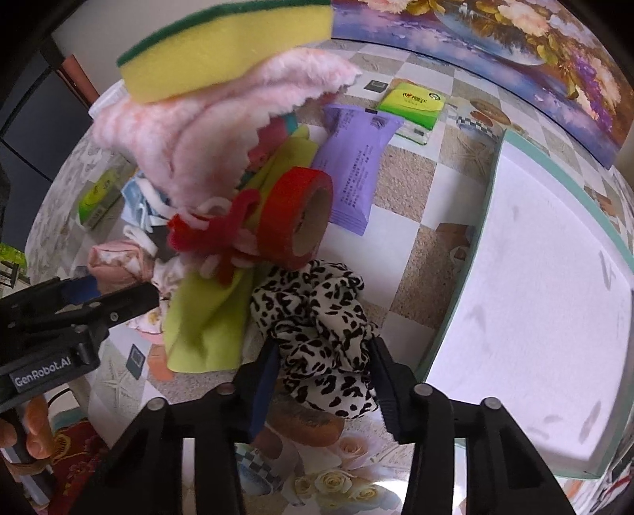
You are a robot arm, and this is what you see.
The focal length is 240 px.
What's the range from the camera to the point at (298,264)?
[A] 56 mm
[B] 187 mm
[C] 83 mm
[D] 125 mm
[D]
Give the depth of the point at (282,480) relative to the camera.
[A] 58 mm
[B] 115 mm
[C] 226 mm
[B]
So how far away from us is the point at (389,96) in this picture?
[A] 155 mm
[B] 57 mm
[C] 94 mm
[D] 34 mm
[A]
